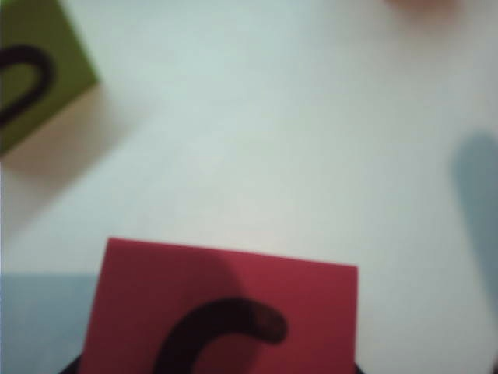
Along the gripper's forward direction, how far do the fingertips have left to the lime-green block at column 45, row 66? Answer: 0.055 metres
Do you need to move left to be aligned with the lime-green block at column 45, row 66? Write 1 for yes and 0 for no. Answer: 1
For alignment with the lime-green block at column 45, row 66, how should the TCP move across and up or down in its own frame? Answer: left: 0.060 metres, up: 0.058 metres
